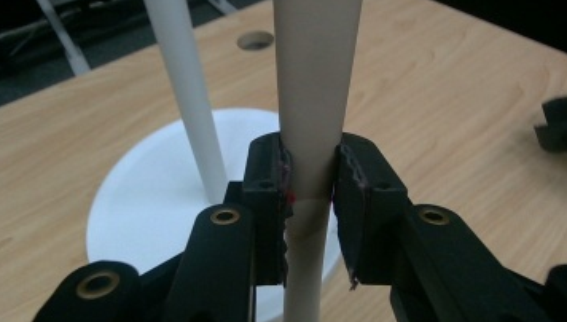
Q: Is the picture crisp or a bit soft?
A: A bit soft and grainy
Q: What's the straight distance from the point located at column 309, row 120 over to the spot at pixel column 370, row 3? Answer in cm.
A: around 48.4 cm
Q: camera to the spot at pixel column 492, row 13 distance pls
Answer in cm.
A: around 115.5 cm
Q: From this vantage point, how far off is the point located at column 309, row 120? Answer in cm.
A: around 8.6 cm
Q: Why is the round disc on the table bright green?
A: It isn't green; it's white.
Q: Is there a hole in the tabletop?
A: Yes, a round one near the top.
